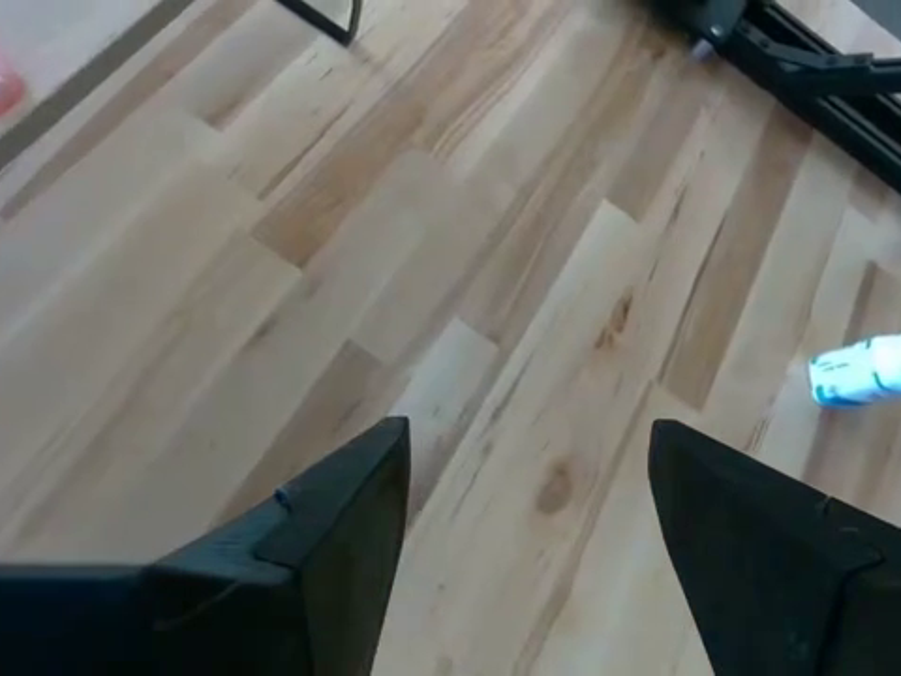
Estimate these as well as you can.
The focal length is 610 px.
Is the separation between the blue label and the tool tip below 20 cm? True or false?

false

